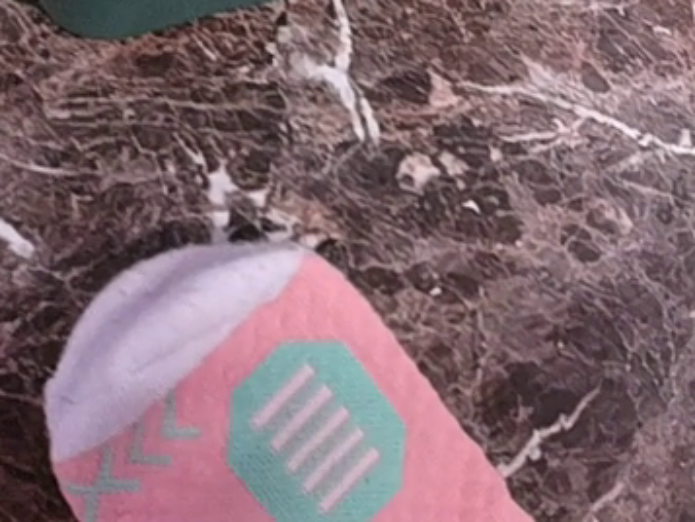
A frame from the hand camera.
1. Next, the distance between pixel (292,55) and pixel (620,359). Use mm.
158 millimetres
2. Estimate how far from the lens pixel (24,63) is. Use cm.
17.9 centimetres
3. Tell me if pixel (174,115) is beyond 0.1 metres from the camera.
yes
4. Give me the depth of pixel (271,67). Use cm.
21.1 centimetres
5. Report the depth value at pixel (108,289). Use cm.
15.4 centimetres
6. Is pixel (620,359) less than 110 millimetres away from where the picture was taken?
no
